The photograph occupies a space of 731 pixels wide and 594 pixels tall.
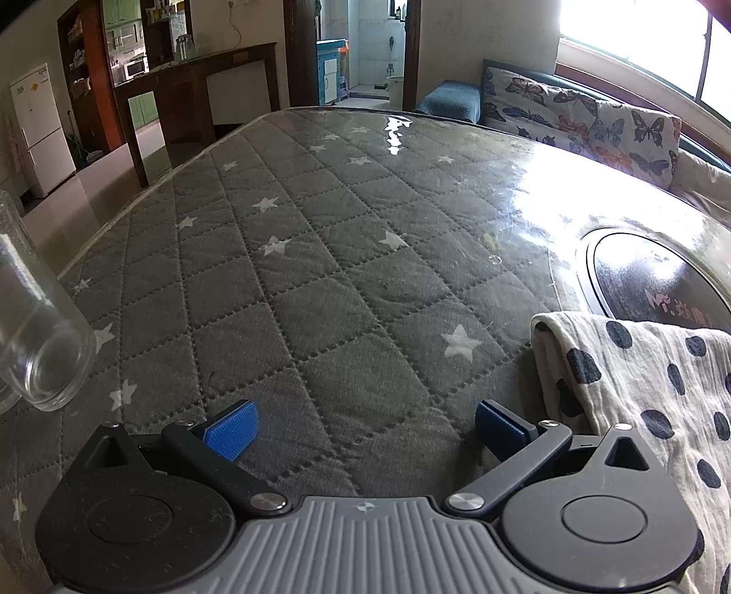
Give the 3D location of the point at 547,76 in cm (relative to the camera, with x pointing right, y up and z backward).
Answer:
(94.6, 127.9, -123.8)

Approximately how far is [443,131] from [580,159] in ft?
0.756

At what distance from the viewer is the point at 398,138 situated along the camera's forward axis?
40.2 centimetres

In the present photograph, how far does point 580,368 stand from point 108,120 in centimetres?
430.3

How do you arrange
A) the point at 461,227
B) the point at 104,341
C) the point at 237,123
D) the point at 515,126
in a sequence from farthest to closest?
1. the point at 237,123
2. the point at 515,126
3. the point at 461,227
4. the point at 104,341

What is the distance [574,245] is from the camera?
258 mm

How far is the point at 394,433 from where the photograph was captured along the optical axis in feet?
0.499

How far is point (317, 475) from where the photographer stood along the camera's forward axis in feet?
0.454

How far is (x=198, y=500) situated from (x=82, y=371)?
188mm

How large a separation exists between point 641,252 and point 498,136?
28.9cm

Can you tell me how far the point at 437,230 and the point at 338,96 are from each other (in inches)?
138.55

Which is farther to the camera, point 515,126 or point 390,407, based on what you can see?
point 515,126

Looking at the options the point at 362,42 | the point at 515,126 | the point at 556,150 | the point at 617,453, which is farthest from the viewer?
the point at 362,42

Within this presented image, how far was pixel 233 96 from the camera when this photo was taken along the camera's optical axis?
6.366ft

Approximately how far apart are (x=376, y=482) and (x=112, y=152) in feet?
14.152

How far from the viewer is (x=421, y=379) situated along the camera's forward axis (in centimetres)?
17.1

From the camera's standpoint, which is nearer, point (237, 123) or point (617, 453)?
point (617, 453)

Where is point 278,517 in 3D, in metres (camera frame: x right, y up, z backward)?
(-0.017, -0.038, -0.057)

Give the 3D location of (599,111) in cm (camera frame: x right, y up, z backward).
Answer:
(117.0, 105.3, -115.0)

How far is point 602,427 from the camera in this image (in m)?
0.114

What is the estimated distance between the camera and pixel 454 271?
8.93 inches

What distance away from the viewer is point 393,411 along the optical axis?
6.29 inches

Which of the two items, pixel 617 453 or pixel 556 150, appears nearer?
pixel 617 453
